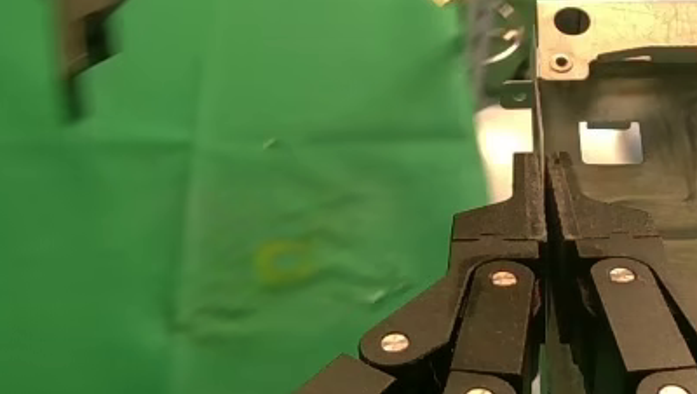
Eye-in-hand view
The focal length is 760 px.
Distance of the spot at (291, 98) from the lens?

Its depth is about 75.8 centimetres.

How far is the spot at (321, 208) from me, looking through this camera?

Close to 67.5 centimetres.

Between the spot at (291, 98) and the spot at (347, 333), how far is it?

My estimate is 26.0 centimetres.

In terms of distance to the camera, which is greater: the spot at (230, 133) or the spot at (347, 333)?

Looks like the spot at (230, 133).

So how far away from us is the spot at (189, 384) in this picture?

Looks like 57.2 centimetres.

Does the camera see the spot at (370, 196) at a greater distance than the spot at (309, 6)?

No

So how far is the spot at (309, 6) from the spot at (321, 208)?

Roughly 28.2 centimetres.

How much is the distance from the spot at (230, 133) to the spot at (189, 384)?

Estimated: 24.3 centimetres.

